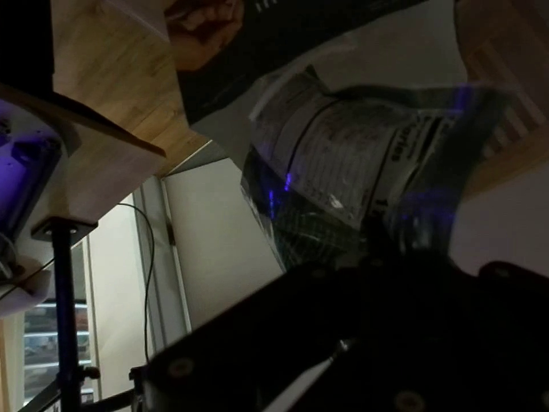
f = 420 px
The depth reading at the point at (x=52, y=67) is 0.72 m.
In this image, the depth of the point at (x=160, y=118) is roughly 1.89 m.
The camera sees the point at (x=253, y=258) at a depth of 1.85 m.
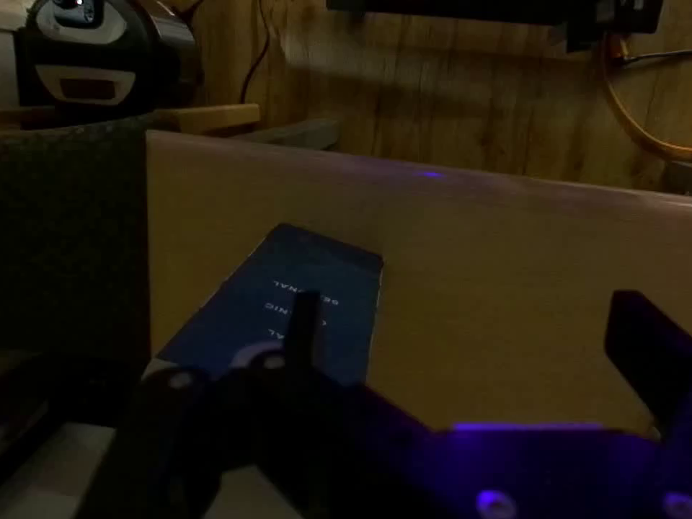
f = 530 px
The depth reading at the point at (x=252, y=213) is 0.53 m.
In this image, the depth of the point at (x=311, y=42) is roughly 1.23 m.
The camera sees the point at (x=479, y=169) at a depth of 1.24 m.
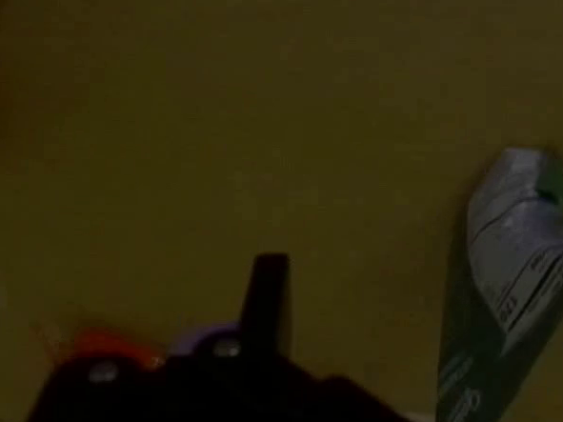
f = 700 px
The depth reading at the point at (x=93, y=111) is 0.48 m.
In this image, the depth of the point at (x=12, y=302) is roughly 0.59 m.
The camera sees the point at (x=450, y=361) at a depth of 0.33 m.
